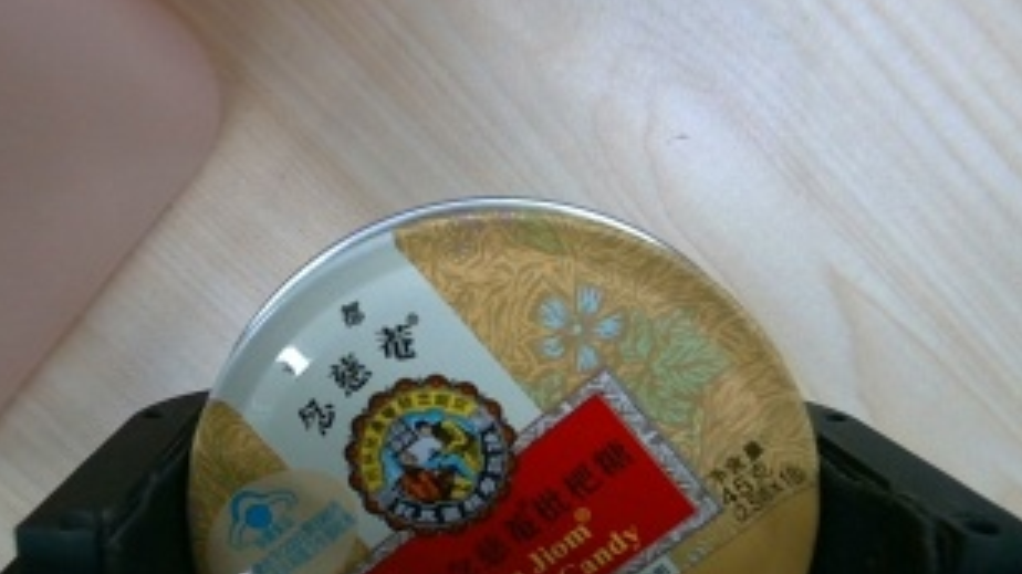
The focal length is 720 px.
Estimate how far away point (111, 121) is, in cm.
12.2
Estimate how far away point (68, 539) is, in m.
0.061
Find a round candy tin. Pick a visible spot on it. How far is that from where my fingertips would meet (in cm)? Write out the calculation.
Where the fingertips would meet: at (473, 429), depth ≈ 11.2 cm
Round candy tin: at (502, 472), depth ≈ 6.9 cm
Ahead = object depth - fingertip depth = 6.9 - 11.2 = -4.3 cm
Right of the fingertips ≈ -0.1 cm
Down from the fingertips ≈ 0.2 cm
Total distance = sqrt(ahead^2 + right^2 + down^2) = sqrt((-4.3)^2 + (-0.1)^2 + 0.2^2) = 4.3 cm
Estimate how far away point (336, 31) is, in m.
0.183
